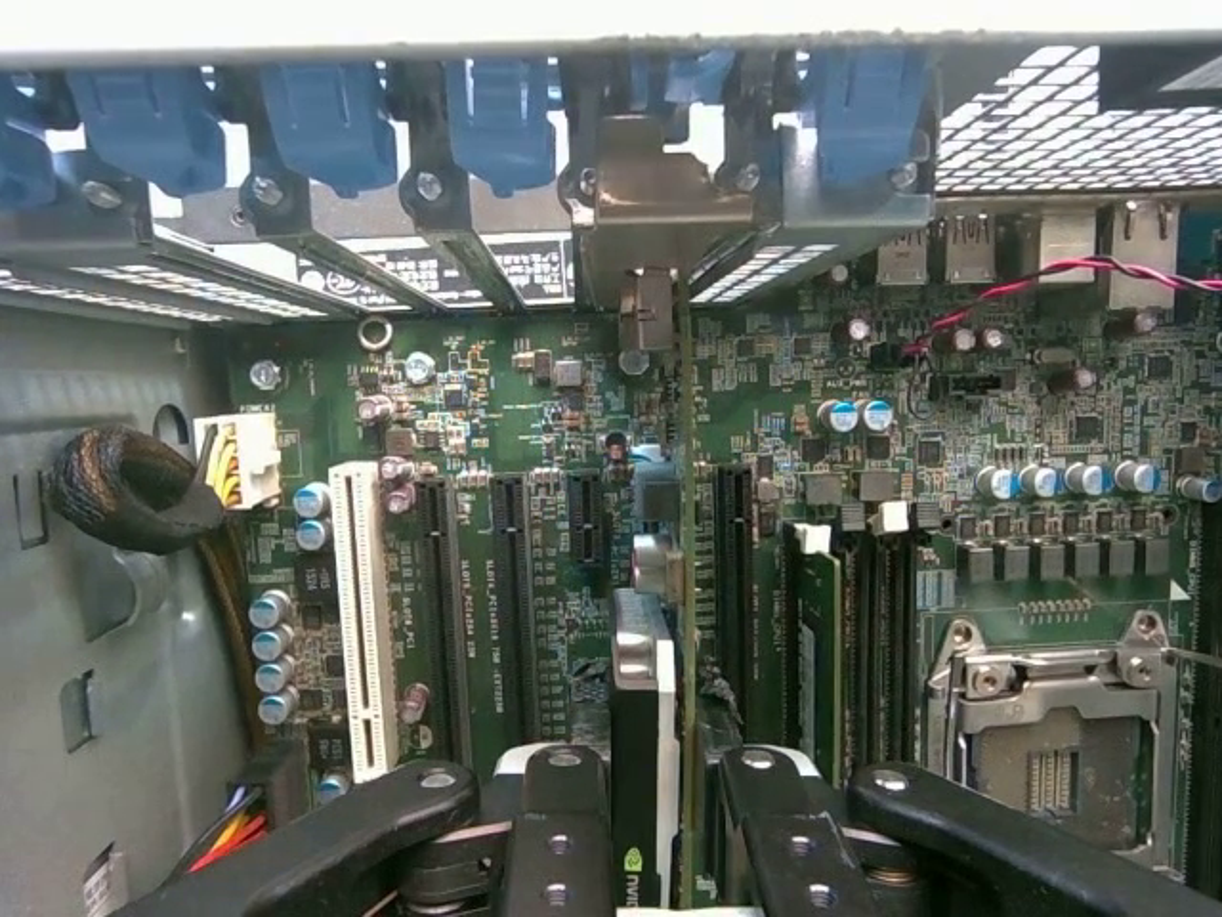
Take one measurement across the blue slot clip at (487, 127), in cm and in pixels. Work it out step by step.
True size ≈ 1.1 cm
Edges: (451, 132), (548, 121)
Apparent size = sqrt((548 - 451)^2 + (132 - 121)^2) = 98 px
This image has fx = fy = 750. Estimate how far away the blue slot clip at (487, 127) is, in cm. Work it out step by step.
Depth = focal length * true size / apparent size = 750 * 1.1 / 98 = 8.4 cm
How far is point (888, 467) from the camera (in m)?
0.212
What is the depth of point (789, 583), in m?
0.211
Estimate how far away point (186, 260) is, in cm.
10.9
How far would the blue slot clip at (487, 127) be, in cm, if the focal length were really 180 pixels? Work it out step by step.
Depth = focal length * true size / apparent size = 180 * 1.1 / 98 = 2.0 cm
